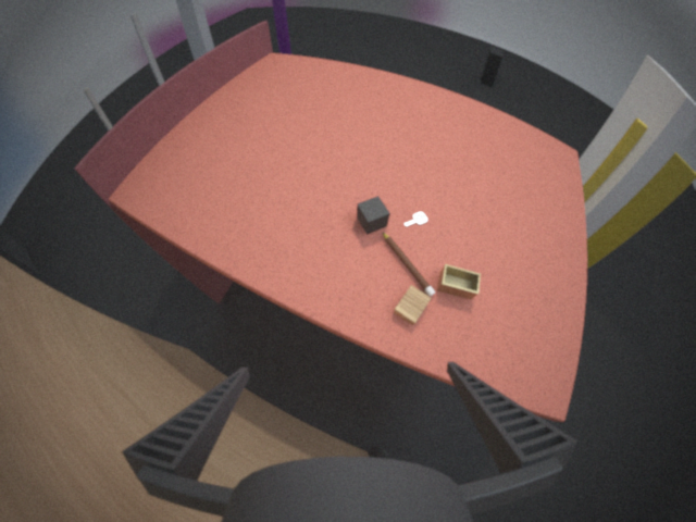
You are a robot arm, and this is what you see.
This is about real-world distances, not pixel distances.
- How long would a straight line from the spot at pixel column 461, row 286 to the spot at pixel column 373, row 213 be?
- about 20.0 cm
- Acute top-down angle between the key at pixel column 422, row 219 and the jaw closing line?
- about 25 deg
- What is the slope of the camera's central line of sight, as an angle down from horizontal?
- about 64 deg
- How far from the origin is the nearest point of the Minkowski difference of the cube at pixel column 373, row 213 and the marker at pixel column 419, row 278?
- about 1.0 cm
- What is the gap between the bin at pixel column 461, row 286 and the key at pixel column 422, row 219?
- about 10.1 cm
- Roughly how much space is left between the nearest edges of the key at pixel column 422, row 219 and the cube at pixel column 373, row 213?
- about 3.2 cm
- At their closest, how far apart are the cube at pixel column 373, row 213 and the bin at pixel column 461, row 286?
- about 12.8 cm
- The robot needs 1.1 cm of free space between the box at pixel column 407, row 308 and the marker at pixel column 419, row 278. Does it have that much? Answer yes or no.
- no
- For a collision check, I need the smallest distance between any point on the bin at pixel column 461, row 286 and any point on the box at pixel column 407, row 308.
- about 2.6 cm
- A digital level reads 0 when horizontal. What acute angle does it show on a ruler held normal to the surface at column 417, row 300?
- about 90 deg
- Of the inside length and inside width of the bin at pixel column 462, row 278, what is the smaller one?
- about 3.1 cm
